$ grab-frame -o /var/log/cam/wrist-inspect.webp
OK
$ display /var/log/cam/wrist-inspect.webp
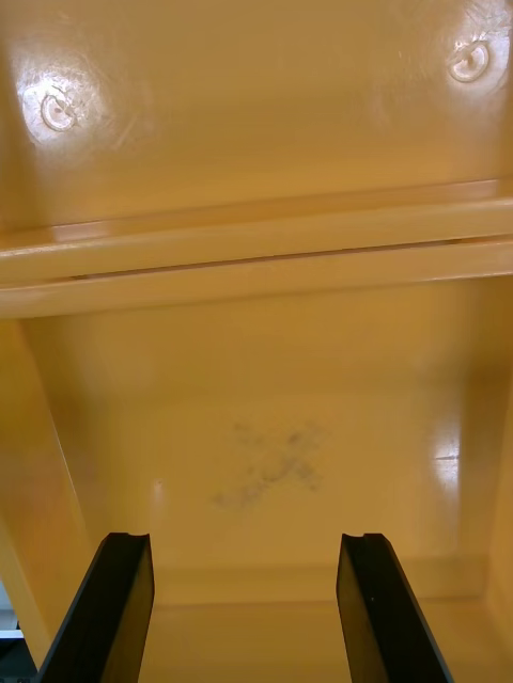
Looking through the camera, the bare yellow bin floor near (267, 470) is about 29 centimeters away.
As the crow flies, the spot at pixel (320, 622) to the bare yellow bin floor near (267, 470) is 14 centimeters.
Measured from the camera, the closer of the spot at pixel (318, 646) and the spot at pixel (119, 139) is the spot at pixel (119, 139).
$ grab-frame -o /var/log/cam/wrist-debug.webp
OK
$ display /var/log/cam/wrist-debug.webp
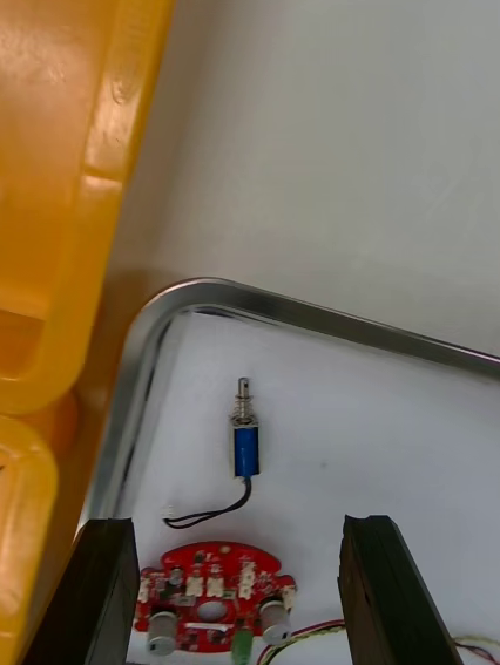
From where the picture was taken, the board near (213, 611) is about 27 centimeters away.
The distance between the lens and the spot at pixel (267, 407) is 25 centimeters.
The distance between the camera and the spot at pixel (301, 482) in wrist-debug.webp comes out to 26 centimeters.
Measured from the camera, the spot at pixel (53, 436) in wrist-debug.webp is 22 centimeters away.
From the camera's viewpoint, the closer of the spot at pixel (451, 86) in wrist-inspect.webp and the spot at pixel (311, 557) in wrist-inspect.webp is the spot at pixel (451, 86) in wrist-inspect.webp.
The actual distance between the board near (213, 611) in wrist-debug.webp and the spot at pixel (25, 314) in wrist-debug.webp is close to 20 centimeters.
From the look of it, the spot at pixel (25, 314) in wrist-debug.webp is 22 centimeters from the camera.
